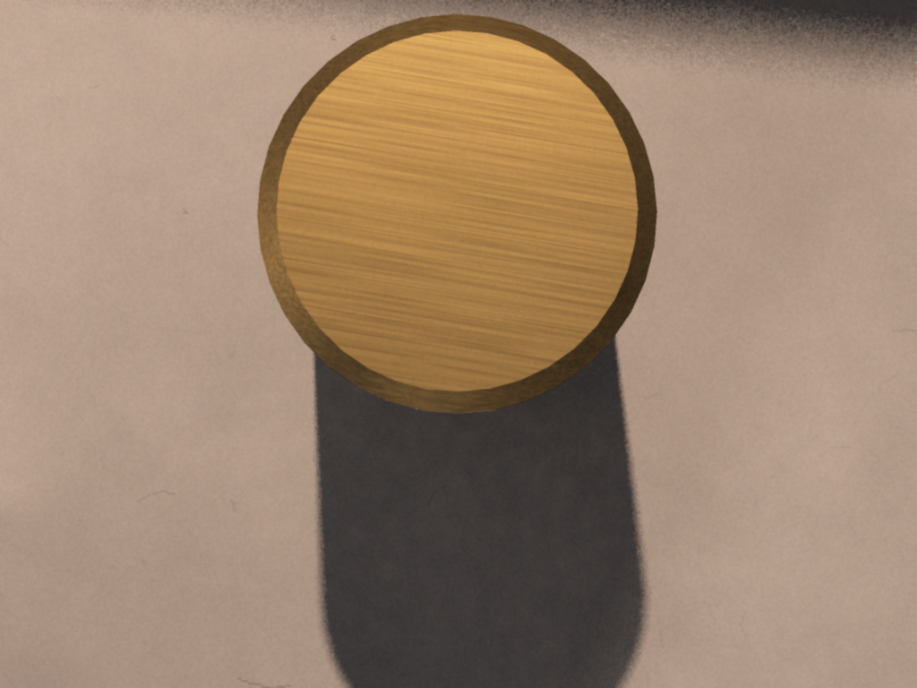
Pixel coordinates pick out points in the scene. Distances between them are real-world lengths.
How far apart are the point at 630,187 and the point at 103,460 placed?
0.566 ft

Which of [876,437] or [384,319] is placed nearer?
[384,319]

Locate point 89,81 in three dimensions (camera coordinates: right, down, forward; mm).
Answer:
(-94, -66, 398)

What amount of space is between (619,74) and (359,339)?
143mm

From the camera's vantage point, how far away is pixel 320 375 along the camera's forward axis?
397 mm

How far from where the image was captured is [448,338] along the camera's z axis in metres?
0.287

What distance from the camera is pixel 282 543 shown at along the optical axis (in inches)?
15.57

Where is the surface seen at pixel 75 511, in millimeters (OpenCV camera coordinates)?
(-96, 42, 396)

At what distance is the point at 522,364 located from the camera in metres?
0.286

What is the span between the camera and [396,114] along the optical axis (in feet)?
0.944

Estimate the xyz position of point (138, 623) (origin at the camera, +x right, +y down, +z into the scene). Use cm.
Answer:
(-8.0, 7.0, 39.5)

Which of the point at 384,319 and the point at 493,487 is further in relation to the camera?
the point at 493,487

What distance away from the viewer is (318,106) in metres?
0.288

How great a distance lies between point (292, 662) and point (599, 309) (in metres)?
0.154

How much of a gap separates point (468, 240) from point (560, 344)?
2.5 cm

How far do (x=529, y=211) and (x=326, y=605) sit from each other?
148 millimetres

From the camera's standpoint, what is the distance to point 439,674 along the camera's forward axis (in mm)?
395

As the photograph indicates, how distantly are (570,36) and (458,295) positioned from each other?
13.4cm

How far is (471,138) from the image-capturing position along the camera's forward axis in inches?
11.32

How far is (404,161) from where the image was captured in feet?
0.943

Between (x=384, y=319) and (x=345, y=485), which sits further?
(x=345, y=485)
